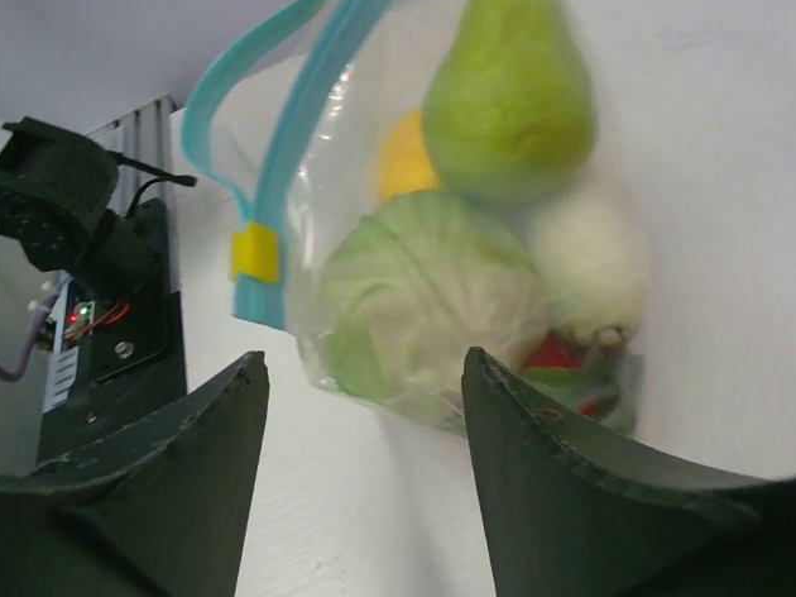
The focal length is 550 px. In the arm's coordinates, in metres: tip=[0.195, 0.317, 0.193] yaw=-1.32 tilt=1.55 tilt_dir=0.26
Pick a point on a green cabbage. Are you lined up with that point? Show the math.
Green cabbage: pixel (430, 280)
Going straight down, the gripper lands at: (476, 534)
Error right in the image ≈ 0.013 m, ignoring height (the point only appears left of the landing spot because of the viewpoint)
Error up in the image ≈ 0.055 m
Image right, in the arm's axes = (cos(yaw), sin(yaw)) = (cos(-1.32), sin(-1.32)) = (0.248, -0.969)
Image up, in the arm's axes = (-sin(yaw), cos(yaw)) = (0.969, 0.248)
Move = error right × image right + error up × image up = 0.013 × (0.248, -0.969) + 0.055 × (0.969, 0.248) = (0.057, 0.001) m
Goal = tip + move = (0.195, 0.317) + (0.057, 0.001) = (0.252, 0.318) m
Length of the move = √(0.057² + 0.001²) = 0.057 m
Lined up (within 0.02 m)? 0.057 ≥ 0.02, so no
